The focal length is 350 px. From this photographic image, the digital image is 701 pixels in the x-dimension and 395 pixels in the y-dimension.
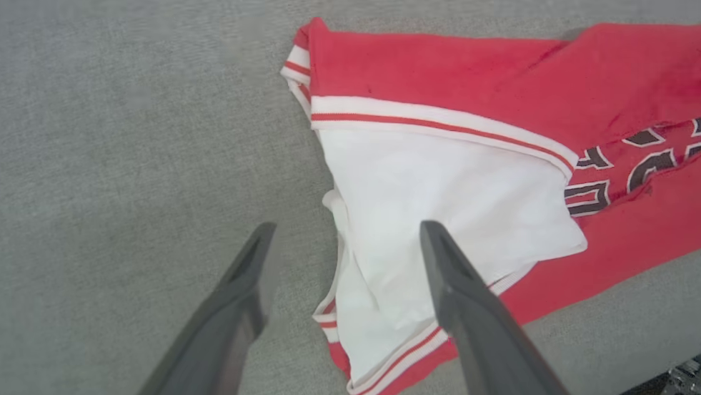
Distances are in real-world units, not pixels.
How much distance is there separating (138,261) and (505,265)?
22.8 centimetres

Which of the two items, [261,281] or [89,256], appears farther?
[89,256]

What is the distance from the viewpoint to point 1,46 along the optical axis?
9.28 inches

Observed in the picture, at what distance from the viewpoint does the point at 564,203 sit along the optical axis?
0.239m

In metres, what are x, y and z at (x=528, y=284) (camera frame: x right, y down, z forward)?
(0.119, 0.059, 0.237)

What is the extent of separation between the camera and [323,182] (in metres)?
0.228

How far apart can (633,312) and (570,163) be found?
0.116 meters

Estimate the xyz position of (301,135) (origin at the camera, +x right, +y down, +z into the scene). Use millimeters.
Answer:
(-33, -41, 232)

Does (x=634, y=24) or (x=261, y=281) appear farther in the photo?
(x=634, y=24)

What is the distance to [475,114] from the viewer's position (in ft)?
0.792

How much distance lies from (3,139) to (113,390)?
177mm

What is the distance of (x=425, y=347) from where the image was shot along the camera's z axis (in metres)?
0.220

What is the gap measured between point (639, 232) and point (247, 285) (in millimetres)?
280

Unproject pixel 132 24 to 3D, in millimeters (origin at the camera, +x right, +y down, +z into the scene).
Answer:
(-156, -123, 240)

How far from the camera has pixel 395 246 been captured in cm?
22.4

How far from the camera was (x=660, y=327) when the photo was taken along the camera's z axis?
251mm

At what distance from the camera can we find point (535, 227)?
0.233 metres

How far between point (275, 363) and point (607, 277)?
231 mm

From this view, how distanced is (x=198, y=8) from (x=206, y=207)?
0.483 feet

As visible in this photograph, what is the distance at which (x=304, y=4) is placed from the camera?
0.250m

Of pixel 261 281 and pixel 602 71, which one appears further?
pixel 602 71
